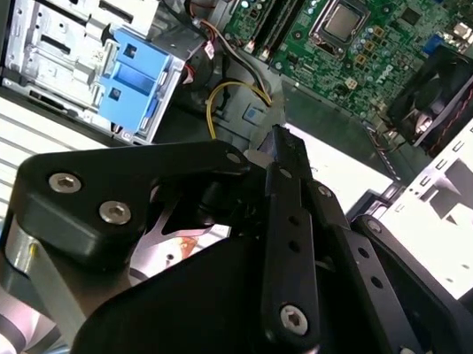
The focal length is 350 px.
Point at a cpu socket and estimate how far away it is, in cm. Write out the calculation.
Pixel: (345, 14)
Opposite edges: (321, 12), (356, 34)
Size in pixels = sqrt((356 - 321)^2 + (34 - 12)^2) = 41 px
Real size: about 4.9 cm
Depth = focal length * real size / size in pixels = 350 * 4.9 / 41 = 41.8 cm
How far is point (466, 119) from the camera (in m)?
0.321
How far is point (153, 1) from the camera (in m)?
0.279
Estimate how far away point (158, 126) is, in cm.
35.4
